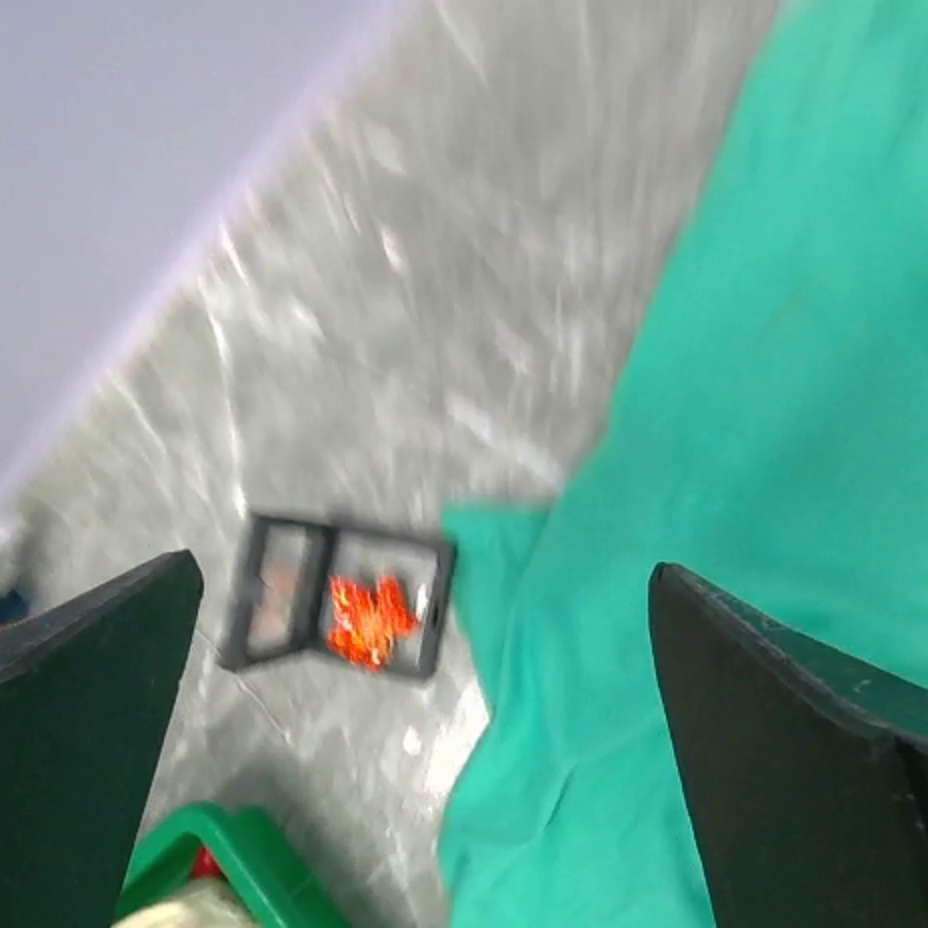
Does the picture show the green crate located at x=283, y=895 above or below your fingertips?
below

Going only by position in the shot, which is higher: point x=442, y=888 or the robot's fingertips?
the robot's fingertips

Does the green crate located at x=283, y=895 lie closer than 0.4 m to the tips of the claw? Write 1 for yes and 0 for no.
1

